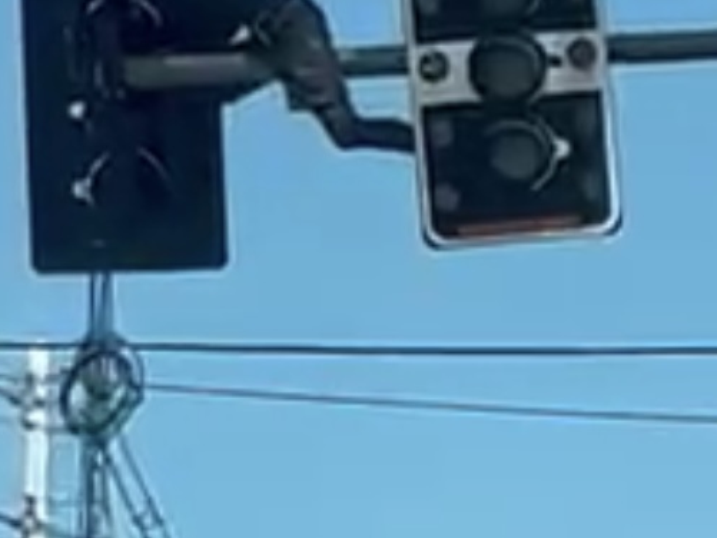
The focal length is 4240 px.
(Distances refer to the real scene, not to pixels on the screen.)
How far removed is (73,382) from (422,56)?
10.4 m

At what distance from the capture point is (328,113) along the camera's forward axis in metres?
9.83

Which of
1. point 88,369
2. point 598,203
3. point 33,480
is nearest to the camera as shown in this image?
point 598,203

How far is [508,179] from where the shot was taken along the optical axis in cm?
948

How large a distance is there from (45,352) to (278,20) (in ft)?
69.3

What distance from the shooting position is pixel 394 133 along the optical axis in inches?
389

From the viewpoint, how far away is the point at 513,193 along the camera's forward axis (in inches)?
373

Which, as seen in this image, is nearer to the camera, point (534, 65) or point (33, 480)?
point (534, 65)

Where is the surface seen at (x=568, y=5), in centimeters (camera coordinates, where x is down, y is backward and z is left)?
(-60, -959, -48)

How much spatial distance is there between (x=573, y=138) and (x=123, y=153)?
1.07 meters

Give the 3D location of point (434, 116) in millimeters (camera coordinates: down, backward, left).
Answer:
(-345, -9594, -172)

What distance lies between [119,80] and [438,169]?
2.66 feet

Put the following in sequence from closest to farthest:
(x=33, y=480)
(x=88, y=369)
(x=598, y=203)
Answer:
(x=598, y=203) → (x=88, y=369) → (x=33, y=480)

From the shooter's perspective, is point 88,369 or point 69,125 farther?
point 88,369

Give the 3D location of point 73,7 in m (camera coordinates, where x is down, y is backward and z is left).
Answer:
(-0.62, -9.97, 0.67)

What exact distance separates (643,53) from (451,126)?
634 mm

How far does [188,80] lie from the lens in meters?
9.77

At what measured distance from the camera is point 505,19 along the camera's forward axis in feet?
31.4

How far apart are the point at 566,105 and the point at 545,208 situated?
0.26 metres

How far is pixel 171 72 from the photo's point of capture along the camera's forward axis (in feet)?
32.2

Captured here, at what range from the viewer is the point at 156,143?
982 cm

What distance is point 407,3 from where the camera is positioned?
9681 mm
